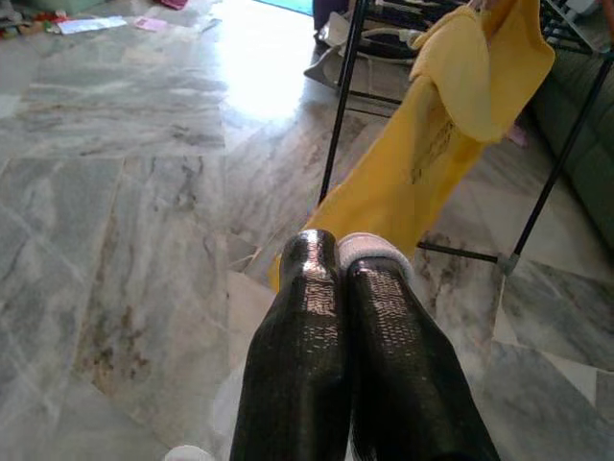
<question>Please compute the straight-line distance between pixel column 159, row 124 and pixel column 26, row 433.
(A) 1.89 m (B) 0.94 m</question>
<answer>B</answer>
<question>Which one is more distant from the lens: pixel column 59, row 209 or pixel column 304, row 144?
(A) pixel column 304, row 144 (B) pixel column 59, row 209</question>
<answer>A</answer>
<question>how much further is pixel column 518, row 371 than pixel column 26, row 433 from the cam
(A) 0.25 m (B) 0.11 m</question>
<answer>A</answer>
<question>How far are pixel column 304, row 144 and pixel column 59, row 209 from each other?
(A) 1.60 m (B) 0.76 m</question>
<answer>B</answer>
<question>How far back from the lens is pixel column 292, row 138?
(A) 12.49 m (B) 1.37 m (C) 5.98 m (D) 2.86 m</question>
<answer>B</answer>
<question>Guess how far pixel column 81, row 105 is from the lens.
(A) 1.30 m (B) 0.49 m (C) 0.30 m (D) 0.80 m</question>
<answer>A</answer>
